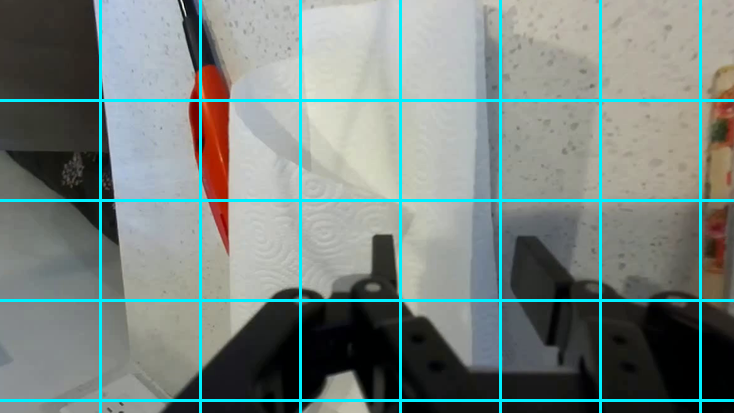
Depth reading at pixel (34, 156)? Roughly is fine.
The camera is separated from pixel (34, 156) by 103 centimetres.
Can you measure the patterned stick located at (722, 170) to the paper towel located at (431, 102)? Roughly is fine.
Taking depth into account, the patterned stick located at (722, 170) and the paper towel located at (431, 102) are 12 centimetres apart.
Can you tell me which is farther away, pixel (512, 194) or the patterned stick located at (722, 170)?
Of pixel (512, 194) and the patterned stick located at (722, 170), the camera is farther from pixel (512, 194).
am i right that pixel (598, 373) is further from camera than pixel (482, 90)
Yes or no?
No.
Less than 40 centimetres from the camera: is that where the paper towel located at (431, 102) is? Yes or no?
Yes.
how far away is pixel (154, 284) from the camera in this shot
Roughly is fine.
Pixel (154, 284) appears at a camera distance of 49 centimetres.
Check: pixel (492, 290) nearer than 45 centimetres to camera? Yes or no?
Yes.
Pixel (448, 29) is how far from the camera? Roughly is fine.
The estimated depth of pixel (448, 29) from the camera is 20 centimetres.
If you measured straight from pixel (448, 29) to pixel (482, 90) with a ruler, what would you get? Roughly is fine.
Pixel (482, 90) lies at a distance from pixel (448, 29) of about 3 centimetres.
